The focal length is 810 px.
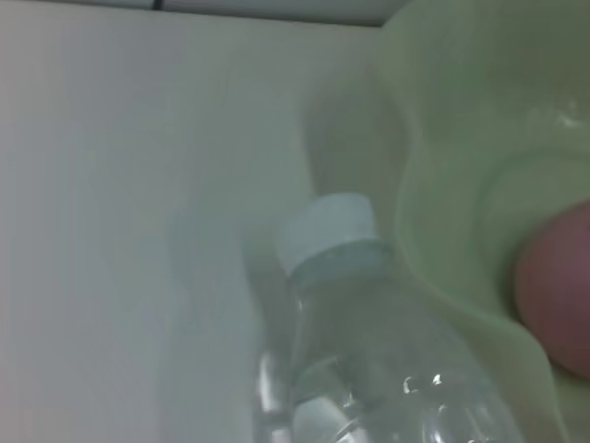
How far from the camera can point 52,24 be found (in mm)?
291

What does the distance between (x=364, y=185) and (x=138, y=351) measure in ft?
0.346

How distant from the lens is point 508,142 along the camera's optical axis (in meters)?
0.332

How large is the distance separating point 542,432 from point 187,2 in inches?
7.86

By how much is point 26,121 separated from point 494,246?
0.173 metres

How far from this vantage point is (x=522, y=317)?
296mm

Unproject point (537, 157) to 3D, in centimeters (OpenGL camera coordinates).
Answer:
(9.5, 2.5, -33.3)

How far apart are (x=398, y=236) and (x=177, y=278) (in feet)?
0.267

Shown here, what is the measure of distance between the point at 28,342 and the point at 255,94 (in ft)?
0.414

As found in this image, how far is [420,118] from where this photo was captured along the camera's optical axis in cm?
32.4

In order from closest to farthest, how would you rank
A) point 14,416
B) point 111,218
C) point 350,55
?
point 14,416 → point 111,218 → point 350,55

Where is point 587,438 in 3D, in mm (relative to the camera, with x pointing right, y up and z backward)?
(96, -72, -279)

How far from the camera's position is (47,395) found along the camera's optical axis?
0.760 feet

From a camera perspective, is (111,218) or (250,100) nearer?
(111,218)

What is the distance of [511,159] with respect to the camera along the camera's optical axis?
1.080ft

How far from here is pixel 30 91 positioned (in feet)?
0.904

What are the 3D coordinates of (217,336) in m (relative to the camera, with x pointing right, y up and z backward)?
(-0.024, -0.036, -0.257)

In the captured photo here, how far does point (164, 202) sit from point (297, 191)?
0.160ft

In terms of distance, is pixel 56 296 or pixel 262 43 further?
pixel 262 43

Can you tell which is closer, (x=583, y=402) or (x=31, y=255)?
(x=31, y=255)

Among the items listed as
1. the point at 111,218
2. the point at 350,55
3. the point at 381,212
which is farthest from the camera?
the point at 350,55

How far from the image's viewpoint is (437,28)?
310 mm

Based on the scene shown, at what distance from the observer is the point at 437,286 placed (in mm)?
284
